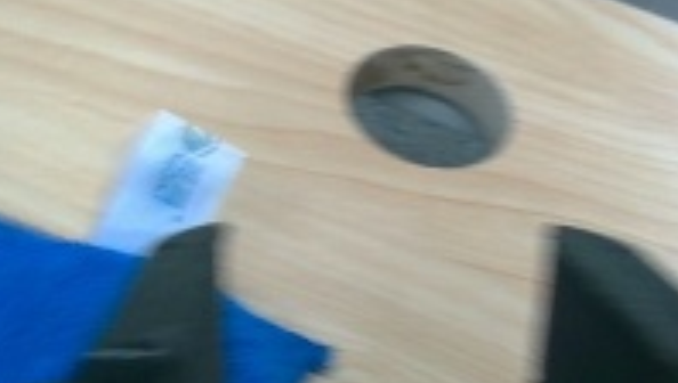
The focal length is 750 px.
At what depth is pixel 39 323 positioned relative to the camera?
153 mm

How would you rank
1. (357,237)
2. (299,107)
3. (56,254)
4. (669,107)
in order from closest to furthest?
(56,254), (357,237), (299,107), (669,107)

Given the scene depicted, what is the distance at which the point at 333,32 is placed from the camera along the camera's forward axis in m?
0.235

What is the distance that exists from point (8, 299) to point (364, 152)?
3.85 inches

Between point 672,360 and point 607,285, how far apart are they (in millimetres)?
13

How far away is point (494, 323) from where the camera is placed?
17.8 centimetres

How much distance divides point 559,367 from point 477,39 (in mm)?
173

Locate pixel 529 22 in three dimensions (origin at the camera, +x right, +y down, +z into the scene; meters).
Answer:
(0.063, -0.056, 0.253)

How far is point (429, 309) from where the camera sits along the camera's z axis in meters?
0.177

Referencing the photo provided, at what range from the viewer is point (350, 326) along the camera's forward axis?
171 mm

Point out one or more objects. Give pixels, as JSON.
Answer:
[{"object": "small white label", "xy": [166, 186]}]

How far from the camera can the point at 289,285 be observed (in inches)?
6.89

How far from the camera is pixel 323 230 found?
0.187m

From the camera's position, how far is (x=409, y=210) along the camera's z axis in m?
0.195

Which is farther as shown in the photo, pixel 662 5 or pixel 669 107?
pixel 662 5

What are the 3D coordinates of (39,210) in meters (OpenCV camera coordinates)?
(-0.072, 0.005, 0.177)

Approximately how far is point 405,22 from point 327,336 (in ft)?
0.386

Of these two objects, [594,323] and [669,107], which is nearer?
[594,323]
